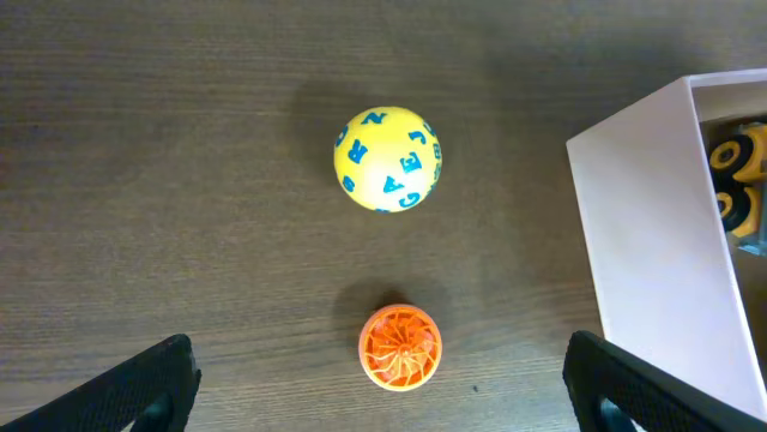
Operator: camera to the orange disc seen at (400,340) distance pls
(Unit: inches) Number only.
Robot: 9.3
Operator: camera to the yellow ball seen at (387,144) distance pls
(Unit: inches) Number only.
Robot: 8.5
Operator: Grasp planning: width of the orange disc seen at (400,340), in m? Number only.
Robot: 0.051
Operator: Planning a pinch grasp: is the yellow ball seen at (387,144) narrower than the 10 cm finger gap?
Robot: yes
